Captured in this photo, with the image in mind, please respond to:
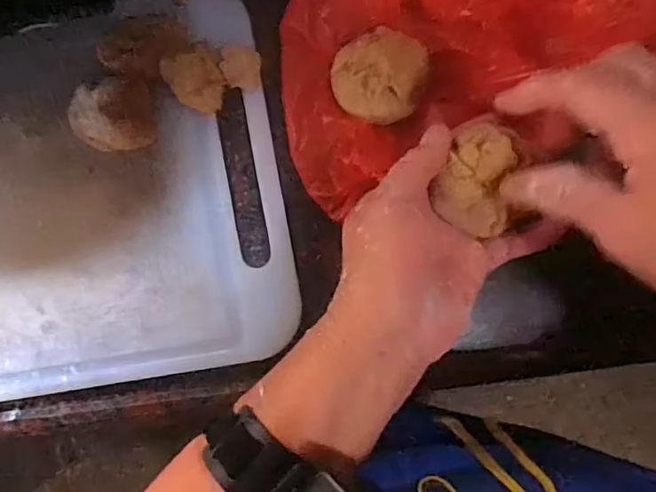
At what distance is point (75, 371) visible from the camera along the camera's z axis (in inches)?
16.02

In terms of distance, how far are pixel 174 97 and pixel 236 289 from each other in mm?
148

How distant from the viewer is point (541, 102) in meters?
0.285

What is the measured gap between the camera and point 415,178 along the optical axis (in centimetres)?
31.9

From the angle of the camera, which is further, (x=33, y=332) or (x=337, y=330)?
(x=33, y=332)

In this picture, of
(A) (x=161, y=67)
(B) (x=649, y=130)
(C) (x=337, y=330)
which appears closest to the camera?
(B) (x=649, y=130)

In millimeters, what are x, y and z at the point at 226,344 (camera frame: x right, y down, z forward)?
(-75, 72, 417)

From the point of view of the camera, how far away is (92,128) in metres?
0.410

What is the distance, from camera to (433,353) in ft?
0.997

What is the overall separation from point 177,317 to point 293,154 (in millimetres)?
147

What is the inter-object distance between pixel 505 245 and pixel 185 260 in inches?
8.50

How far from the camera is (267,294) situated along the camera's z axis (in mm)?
423

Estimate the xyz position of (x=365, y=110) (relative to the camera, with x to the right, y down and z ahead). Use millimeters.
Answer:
(24, -94, 416)

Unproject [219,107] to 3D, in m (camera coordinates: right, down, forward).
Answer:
(-0.080, -0.102, 0.423)

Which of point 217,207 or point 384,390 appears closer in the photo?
point 384,390

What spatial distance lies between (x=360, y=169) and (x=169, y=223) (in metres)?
0.145

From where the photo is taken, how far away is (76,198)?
1.363 feet

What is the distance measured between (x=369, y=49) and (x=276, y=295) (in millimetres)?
181

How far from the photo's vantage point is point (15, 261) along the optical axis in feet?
1.353

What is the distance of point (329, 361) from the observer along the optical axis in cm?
28.7

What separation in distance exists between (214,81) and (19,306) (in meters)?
0.226

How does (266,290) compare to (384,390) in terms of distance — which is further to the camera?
(266,290)

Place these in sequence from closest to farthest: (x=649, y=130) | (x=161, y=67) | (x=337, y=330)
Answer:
1. (x=649, y=130)
2. (x=337, y=330)
3. (x=161, y=67)
